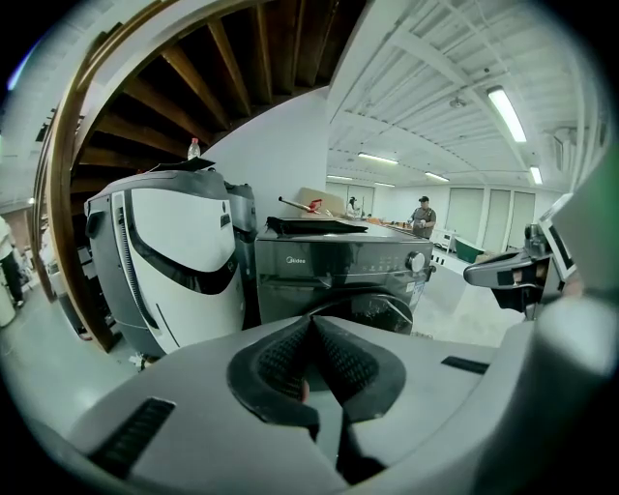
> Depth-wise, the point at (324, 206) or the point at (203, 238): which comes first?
the point at (203, 238)
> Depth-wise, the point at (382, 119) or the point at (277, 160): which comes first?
the point at (277, 160)
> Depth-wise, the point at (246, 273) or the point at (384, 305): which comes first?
the point at (384, 305)
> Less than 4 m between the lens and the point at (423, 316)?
yes
